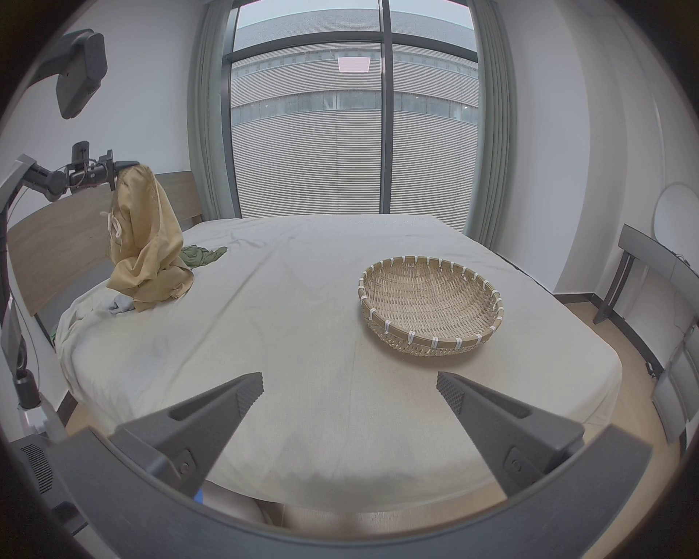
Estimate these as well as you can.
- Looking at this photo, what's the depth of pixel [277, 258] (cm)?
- 65.0 centimeters.
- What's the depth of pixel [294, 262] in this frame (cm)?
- 61.6 centimeters.
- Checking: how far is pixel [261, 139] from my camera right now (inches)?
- 54.1 inches.
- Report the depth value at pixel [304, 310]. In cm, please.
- 40.2 centimeters.
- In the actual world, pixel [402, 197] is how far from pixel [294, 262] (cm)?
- 132.0 centimeters.
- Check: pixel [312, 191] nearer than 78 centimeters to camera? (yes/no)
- No.
